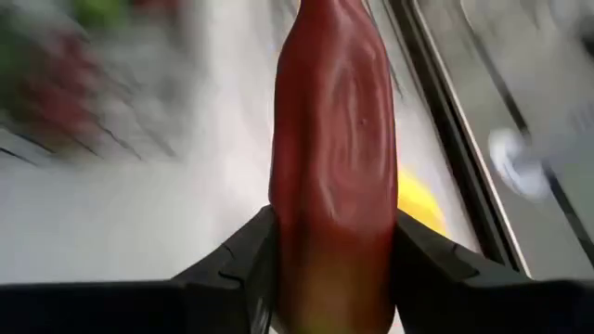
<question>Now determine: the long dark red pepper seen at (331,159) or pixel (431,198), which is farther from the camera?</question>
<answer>pixel (431,198)</answer>
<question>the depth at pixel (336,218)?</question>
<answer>8.6 centimetres</answer>
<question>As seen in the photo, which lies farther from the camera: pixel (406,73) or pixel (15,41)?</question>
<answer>pixel (406,73)</answer>
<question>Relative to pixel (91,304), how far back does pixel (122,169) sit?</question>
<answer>21.9 centimetres</answer>
